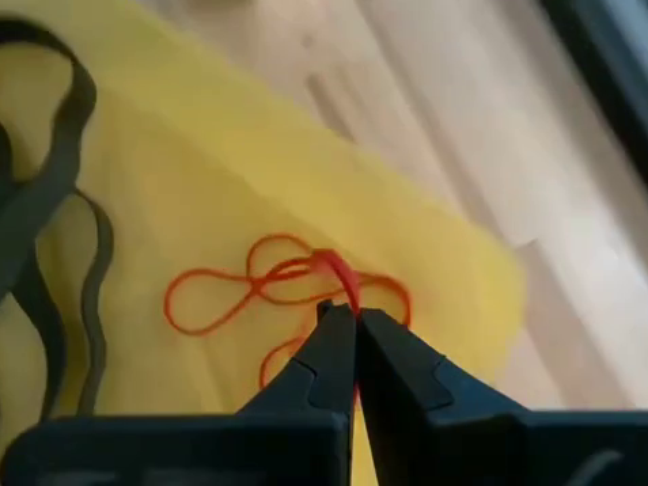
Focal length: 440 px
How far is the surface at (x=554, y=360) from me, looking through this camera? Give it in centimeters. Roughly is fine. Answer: 21 centimetres
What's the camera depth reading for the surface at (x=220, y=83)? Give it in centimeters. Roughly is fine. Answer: 21 centimetres
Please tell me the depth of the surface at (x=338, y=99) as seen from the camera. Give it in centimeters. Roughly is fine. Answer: 21 centimetres
